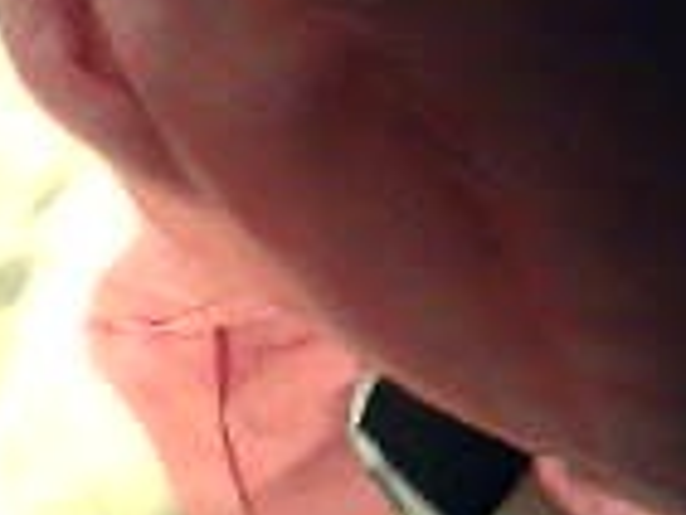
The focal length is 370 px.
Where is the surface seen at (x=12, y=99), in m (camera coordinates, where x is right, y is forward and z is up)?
(-0.206, 0.176, 0.126)

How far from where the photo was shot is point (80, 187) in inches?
6.31

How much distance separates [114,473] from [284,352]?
0.109 m

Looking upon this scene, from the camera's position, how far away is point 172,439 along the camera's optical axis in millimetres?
129

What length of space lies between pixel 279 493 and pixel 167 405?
6.0cm

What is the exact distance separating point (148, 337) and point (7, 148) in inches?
6.82

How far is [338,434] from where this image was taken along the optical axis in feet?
0.430

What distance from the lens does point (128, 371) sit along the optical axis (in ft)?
0.439

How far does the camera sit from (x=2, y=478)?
0.413 feet

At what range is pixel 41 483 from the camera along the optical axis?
0.418ft

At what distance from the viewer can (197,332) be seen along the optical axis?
0.449 ft

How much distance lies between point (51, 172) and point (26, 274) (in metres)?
0.062

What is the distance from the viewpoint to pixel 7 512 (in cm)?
12.1

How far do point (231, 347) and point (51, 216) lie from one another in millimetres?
130

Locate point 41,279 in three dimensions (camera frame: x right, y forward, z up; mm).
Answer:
(-157, 151, -5)

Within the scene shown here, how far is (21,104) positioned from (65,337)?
0.167 metres

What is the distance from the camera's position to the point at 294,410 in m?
0.131

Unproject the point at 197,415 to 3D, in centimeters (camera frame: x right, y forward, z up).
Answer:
(-5.6, 13.1, -6.4)

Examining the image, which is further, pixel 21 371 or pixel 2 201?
pixel 2 201
